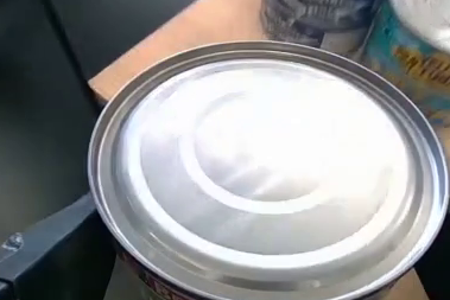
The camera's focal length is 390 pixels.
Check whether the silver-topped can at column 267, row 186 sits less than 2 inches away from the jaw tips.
yes
